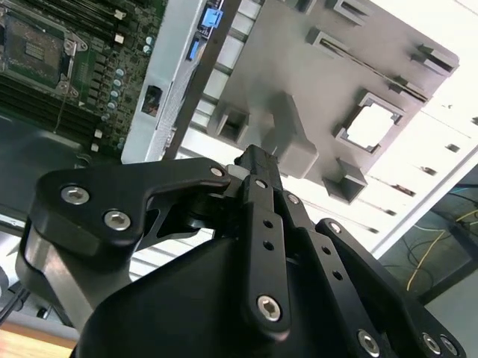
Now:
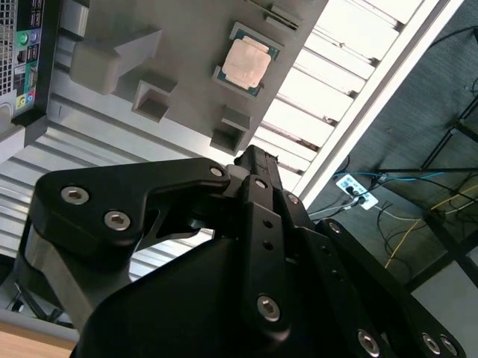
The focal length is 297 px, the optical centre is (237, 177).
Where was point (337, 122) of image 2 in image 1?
[435, 171]
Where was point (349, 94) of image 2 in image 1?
[449, 147]
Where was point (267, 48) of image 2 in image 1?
[391, 114]
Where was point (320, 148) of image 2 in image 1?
[414, 194]
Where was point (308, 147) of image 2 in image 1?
[404, 192]
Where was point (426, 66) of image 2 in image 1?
hidden
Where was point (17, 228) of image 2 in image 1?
hidden
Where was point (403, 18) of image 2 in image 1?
out of view
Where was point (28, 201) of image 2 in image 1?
hidden
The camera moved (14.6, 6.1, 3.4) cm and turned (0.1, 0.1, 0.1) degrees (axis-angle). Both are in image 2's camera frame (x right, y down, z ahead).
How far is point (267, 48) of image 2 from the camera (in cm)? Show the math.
Match in image 1: (391, 114)
Lens distortion: small
With the camera's turn undone = (391, 114) rotated by (-0.1, -0.1, -0.1) degrees = (390, 114)
Disparity in x = 390 - 267 = 123 px
Pixels from centre = 390 - 237 = 153 px
Depth = (focal length · move right - pixels from centre · move ahead) / disparity = (297 · 14.6 - 153 · 3.4) / 123 = (4336.2 - 520.2) / 123 = 3816 / 123 = 31.0 cm
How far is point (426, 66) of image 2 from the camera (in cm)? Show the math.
Match in image 1: hidden, so can't triangulate
Depth ≈ 109.4 cm
